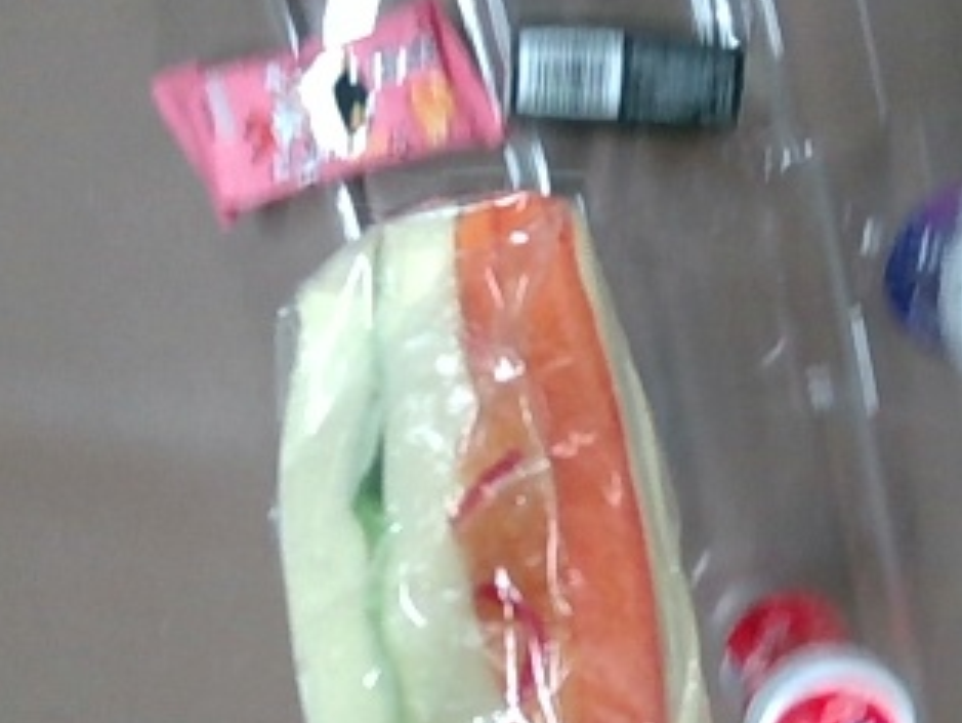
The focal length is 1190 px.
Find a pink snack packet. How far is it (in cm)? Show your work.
Position in the image: (278, 124)
Edge pixels: (186, 149), (475, 66)
Apparent size = sqrt((475 - 186)^2 + (149 - 66)^2) = 301 px
Physical size ≈ 11.2 cm
Depth = focal length * physical size / apparent size = 1190 * 11.2 / 301 = 44.3 cm
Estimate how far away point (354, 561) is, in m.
0.160
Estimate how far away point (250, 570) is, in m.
0.553
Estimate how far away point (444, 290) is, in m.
0.170
